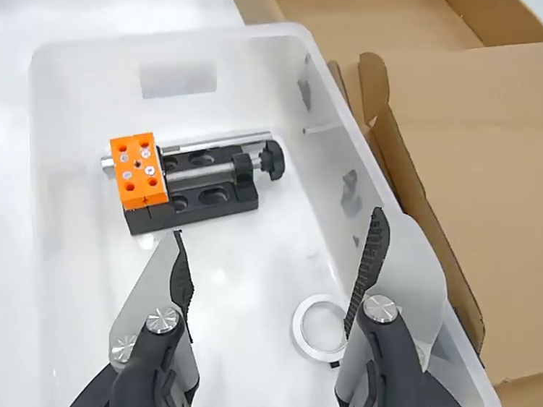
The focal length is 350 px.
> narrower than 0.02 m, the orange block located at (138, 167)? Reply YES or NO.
NO
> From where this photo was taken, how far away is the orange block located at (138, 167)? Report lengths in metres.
0.251 m
